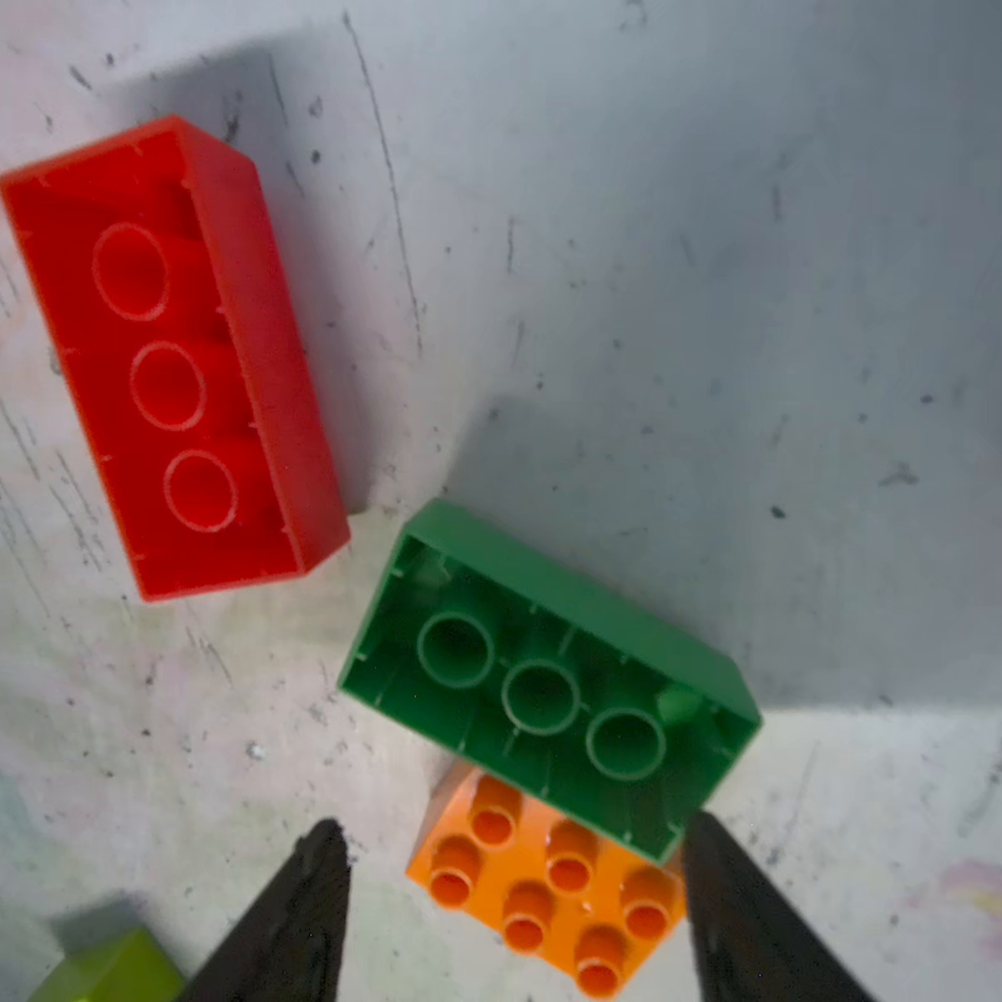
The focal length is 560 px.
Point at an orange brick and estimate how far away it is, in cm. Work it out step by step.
Position in the image: (579, 903)
Opposite edges: (421, 832), (662, 940)
Span in pixels = √((662 − 421)² + (940 − 832)²) = 264 px
Actual span ≈ 4.7 cm
Depth = focal length × actual span ÷ span in pixels = 560 × 4.7 ÷ 264 = 10.0 cm
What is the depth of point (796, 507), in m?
0.10
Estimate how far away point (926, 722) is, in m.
0.11
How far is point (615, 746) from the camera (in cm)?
9.8
